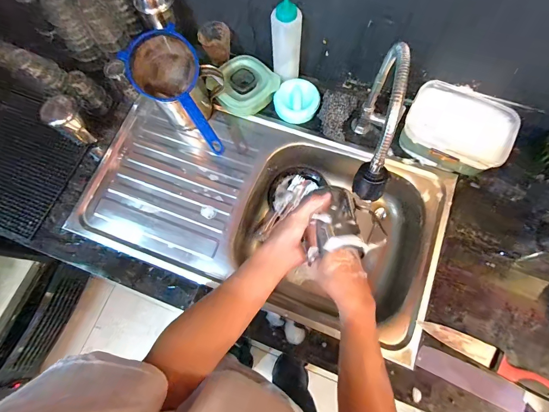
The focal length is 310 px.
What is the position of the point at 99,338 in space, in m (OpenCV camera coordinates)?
(-0.778, 0.590, 1.378)

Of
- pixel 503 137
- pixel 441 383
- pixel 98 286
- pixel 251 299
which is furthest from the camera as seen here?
pixel 98 286

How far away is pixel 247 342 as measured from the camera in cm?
136.9

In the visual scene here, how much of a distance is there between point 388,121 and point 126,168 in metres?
0.557

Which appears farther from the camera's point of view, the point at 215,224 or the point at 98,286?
the point at 98,286

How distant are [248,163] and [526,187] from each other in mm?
605

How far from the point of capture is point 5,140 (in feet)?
2.681

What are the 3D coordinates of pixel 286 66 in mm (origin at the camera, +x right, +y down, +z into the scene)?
(26, -314, 697)

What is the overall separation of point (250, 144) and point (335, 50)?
0.900 feet

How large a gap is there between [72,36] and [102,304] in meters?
1.155

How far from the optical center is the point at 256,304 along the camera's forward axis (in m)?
0.445

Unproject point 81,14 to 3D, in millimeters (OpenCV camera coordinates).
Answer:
(-406, -402, 653)

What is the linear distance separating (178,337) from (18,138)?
0.803 m

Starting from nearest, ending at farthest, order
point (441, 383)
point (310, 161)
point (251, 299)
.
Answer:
point (251, 299), point (441, 383), point (310, 161)

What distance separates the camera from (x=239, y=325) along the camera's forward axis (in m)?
0.430

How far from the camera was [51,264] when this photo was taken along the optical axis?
1219 millimetres

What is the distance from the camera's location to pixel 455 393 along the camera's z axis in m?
0.541

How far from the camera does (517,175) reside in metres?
0.668

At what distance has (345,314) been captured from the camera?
0.414 m

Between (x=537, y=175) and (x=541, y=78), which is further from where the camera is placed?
(x=537, y=175)

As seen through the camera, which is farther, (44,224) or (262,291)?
(44,224)

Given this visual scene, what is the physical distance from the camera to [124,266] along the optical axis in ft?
2.029

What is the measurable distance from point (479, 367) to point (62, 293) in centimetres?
143.1
